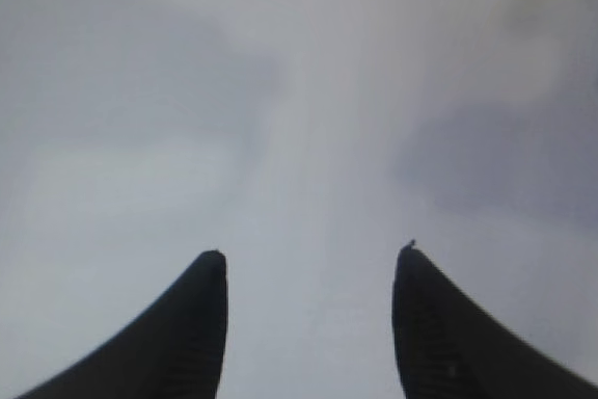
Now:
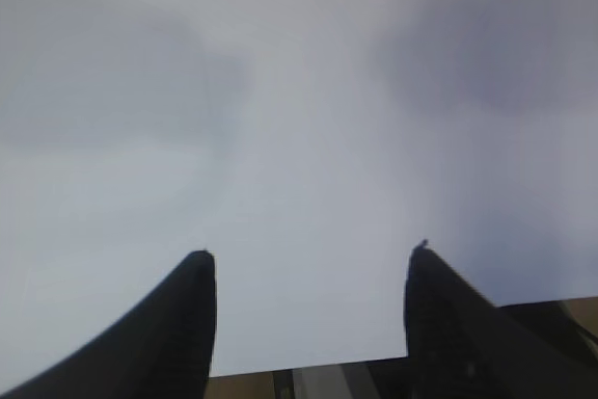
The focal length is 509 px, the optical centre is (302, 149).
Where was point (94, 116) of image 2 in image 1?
[199, 159]
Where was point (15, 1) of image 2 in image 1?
[163, 40]
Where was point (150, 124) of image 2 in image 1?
[246, 178]
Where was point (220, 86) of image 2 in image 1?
[319, 161]
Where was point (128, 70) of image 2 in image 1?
[242, 125]
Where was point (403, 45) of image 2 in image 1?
[495, 167]
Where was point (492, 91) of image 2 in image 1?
[567, 232]
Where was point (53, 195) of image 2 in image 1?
[138, 221]
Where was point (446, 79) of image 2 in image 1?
[528, 209]
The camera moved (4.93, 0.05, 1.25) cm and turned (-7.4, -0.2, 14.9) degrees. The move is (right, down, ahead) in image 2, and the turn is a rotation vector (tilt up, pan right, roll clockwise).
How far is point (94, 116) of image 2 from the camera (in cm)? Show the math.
Same point in image 1: (199, 159)
Lens distortion: small
With the camera's turn undone = (199, 159) rotated by (7.4, 0.2, -14.9) degrees = (198, 120)
Disparity in x = 198 - 94 = 104 px
Pixels from centre = 198 - 302 = -104 px
Depth = (focal length · move right - pixels from centre · move ahead) / disparity = (509 · 4.93 - (-104) · 1.25) / 104 = (2509.37 - (-130)) / 104 = 2639.37 / 104 = 25.4 cm
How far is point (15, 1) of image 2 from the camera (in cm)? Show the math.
Same point in image 1: (163, 40)
Lens distortion: small
With the camera's turn undone = (163, 40) rotated by (7.4, 0.2, -14.9) degrees = (128, 11)
Disparity in x = 128 - 15 = 113 px
Pixels from centre = 128 - 302 = -174 px
Depth = (focal length · move right - pixels from centre · move ahead) / disparity = (509 · 4.93 - (-174) · 1.25) / 113 = (2509.37 - (-217.5)) / 113 = 2726.87 / 113 = 24.1 cm
